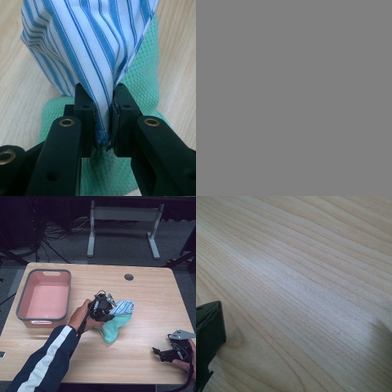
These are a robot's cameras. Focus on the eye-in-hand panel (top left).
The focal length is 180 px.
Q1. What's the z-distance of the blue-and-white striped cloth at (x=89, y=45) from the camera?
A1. Looks like 9.1cm.

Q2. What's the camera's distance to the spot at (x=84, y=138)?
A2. Maybe 8.4cm.

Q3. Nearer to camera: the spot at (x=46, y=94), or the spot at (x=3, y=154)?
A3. Going with the spot at (x=3, y=154).

